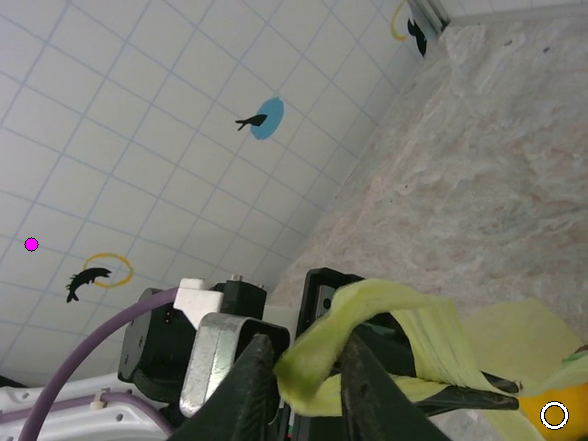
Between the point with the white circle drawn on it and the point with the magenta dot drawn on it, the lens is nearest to the point with the white circle drawn on it.
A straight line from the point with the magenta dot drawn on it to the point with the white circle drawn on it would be seventy-one centimetres long.
